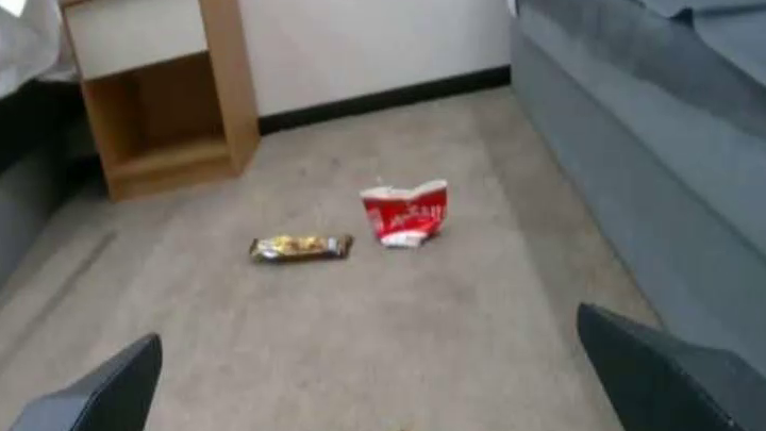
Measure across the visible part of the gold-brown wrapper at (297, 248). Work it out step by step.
Physical size ≈ 20.5 cm
Edge pixels: (250, 249), (350, 247)
Size in the image = √((350 - 250)² + (249 - 247)²) = 100 px
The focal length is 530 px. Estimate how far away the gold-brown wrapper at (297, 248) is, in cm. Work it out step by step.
Depth = focal length · physical size / size in the image = 530 · 20.5 / 100 = 108.7 cm
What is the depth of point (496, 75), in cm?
164.5
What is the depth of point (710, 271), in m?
0.52
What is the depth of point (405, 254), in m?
0.97
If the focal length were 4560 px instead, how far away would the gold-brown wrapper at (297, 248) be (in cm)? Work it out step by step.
Depth = focal length · physical size / size in the image = 4560 · 20.5 / 100 = 934.8 cm
